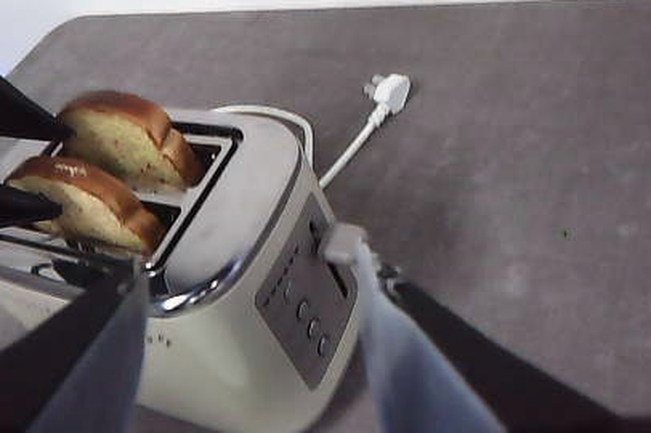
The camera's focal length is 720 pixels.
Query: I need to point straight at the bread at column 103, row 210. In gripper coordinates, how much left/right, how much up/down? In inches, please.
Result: Left 3.6 inches, then down 5.0 inches
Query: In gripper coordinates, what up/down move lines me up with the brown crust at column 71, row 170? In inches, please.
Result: Down 4.2 inches
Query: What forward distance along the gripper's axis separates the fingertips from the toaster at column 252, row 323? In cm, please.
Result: 23.1 centimetres
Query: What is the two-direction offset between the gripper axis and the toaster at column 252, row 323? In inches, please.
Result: Left 0.1 inches, then down 7.0 inches
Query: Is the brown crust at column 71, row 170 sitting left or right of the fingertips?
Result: Left
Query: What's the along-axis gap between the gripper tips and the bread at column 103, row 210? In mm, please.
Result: 274 millimetres
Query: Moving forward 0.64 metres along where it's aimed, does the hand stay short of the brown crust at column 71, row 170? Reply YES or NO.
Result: NO
